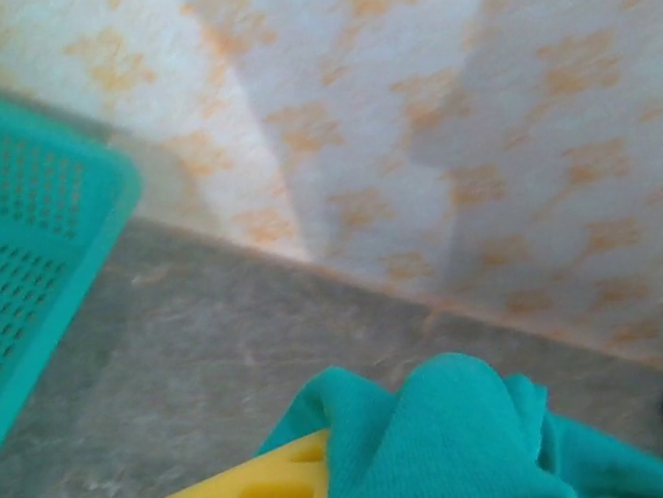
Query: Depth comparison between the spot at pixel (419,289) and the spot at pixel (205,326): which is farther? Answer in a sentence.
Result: In this photo, of the spot at pixel (419,289) and the spot at pixel (205,326), the more distant one is the spot at pixel (419,289).
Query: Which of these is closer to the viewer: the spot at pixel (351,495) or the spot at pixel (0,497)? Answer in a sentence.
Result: Between the spot at pixel (351,495) and the spot at pixel (0,497), the one that comes first in depth is the spot at pixel (351,495).
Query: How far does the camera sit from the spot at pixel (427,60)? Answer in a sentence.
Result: The estimated depth of the spot at pixel (427,60) from the camera is 34.3 centimetres.
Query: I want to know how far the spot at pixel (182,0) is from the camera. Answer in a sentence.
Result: Looking through the camera, the spot at pixel (182,0) is about 32.6 centimetres away.
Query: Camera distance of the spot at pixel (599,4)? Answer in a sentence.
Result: The image puts the spot at pixel (599,4) at a depth of 30.3 centimetres.
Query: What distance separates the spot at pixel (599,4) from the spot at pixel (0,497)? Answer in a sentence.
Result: Measured point to point, the spot at pixel (599,4) and the spot at pixel (0,497) are 47.8 centimetres apart.
